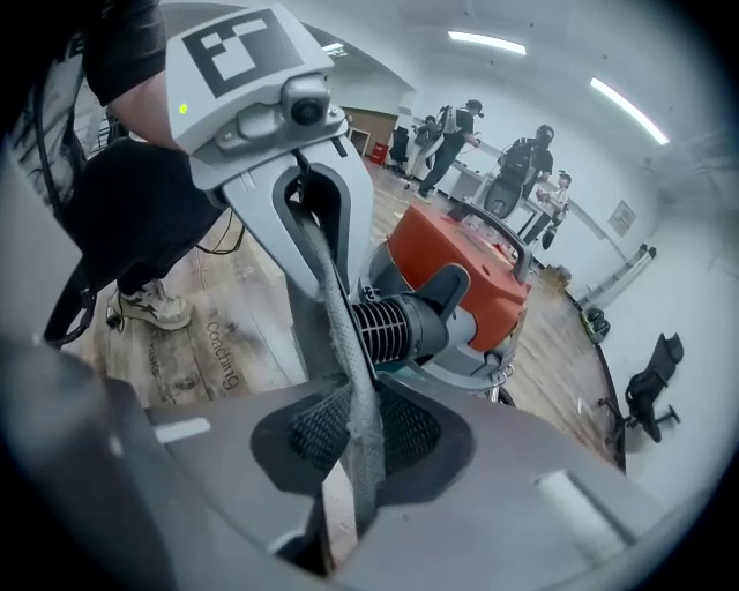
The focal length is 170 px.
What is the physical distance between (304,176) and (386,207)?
5.126ft

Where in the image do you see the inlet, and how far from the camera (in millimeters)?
(398,329), 136 millimeters

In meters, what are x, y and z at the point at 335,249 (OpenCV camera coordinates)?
(-0.027, -0.030, 0.127)

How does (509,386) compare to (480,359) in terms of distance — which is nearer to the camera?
(480,359)

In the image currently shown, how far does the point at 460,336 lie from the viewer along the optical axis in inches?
6.29

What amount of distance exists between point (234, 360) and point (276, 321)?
159 millimetres

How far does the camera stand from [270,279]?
0.562 m

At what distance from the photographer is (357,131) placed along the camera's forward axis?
3.396 metres

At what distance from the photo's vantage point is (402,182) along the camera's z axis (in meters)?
2.695

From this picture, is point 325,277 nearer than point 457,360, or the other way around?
point 325,277

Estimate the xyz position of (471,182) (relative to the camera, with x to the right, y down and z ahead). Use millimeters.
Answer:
(1972, -2089, 2814)

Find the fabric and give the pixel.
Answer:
(342, 346)

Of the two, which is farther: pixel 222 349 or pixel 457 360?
pixel 222 349

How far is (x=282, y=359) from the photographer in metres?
0.414

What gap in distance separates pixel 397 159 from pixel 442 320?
429.8 cm

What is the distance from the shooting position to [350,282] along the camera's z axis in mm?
131

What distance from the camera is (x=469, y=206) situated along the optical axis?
0.229 meters

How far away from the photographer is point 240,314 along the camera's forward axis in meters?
0.443

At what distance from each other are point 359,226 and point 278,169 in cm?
7.0
